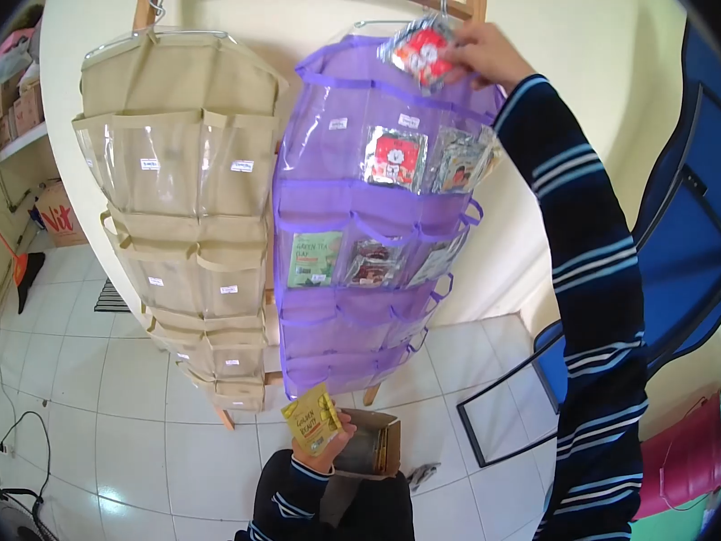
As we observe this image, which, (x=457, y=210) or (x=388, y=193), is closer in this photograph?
(x=388, y=193)

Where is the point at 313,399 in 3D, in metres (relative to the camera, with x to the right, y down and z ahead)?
(-0.056, 0.153, 0.301)

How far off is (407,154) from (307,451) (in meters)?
0.378

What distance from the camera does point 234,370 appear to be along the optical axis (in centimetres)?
43.7

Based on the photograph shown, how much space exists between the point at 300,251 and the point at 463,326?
0.918 m

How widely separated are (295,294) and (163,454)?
26.50 inches

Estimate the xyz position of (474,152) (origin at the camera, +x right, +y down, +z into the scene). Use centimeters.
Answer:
(15.1, -15.6, 32.0)

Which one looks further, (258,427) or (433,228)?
(258,427)

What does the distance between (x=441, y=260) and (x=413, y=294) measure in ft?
0.298

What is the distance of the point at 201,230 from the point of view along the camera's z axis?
280 millimetres

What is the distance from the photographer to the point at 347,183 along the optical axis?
0.339 meters

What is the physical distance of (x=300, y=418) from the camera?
0.277 m

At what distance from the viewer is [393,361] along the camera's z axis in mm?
615

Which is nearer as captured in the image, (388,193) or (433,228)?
(388,193)

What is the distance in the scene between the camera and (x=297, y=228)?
329mm

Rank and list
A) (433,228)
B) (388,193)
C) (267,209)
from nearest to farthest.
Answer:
(267,209) < (388,193) < (433,228)

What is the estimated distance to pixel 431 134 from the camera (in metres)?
0.309

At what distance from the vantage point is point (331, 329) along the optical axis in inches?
19.03

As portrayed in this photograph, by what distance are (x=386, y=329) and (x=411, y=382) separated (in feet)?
1.507

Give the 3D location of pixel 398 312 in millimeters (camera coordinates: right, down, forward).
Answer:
(69, 76, 500)

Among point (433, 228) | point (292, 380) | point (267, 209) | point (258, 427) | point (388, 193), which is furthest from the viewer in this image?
point (258, 427)

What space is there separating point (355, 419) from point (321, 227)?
1.413ft

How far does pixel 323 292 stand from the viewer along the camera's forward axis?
446mm
